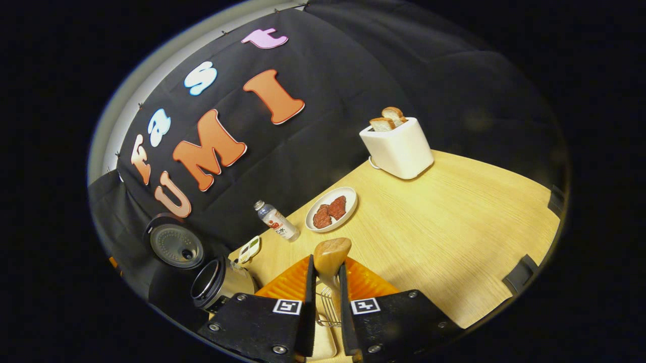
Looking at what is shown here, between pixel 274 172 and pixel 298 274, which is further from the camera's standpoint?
pixel 274 172

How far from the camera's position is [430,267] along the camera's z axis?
189 mm

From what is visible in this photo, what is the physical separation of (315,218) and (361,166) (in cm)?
35.0

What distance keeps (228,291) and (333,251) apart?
0.370 m

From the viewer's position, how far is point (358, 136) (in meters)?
0.705

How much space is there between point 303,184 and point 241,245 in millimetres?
618

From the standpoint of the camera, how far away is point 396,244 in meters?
0.281

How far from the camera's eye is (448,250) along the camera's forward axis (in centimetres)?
18.8

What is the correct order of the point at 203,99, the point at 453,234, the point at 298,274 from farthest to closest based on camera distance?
1. the point at 203,99
2. the point at 453,234
3. the point at 298,274

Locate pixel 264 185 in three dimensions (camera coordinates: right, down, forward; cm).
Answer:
(-28.8, 0.5, 72.1)

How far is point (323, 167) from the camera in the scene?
2.414 ft

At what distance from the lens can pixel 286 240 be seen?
1.889ft

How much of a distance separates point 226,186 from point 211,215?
0.811ft

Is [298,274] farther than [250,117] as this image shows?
No

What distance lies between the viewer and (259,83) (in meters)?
0.535

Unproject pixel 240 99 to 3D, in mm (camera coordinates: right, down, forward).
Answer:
(-376, -427, 547)

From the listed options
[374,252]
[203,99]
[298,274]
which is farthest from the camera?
[203,99]

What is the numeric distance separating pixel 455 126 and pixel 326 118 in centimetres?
59.5

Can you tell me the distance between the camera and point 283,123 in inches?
24.83

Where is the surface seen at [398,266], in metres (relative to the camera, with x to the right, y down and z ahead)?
(0.132, 0.169, 0.234)

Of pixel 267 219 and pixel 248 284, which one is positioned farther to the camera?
pixel 267 219

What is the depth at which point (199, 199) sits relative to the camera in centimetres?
67.8

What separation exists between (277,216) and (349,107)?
59.2cm
